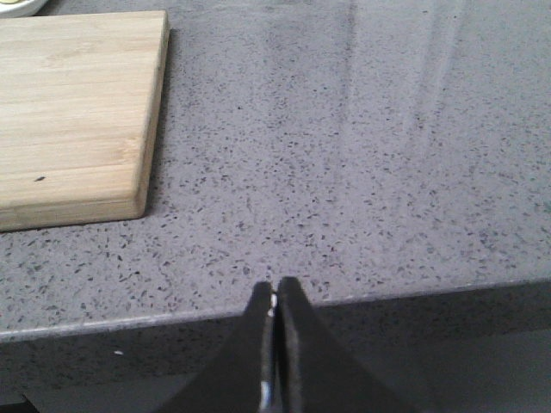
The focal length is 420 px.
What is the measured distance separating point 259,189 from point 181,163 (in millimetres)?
46

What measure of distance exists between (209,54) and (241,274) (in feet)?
0.711

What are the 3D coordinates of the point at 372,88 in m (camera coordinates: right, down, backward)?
(0.066, -0.072, -0.281)

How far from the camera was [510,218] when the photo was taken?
0.611 ft

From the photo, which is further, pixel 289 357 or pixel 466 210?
pixel 466 210

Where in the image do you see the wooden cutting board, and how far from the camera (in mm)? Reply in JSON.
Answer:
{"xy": [77, 113], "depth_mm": 226}

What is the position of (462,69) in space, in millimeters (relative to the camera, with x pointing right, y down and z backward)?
(134, -90, -301)

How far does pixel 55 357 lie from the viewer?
152 millimetres

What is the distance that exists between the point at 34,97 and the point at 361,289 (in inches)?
8.09

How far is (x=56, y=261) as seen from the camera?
0.170 metres

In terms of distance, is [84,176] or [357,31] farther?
[357,31]

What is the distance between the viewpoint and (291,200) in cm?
19.7

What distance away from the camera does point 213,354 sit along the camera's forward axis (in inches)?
6.32

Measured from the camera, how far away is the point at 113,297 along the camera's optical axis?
0.157m

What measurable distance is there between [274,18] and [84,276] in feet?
1.006

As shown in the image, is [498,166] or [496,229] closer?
[496,229]

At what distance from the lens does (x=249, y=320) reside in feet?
0.296

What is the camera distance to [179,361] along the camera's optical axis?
161 millimetres
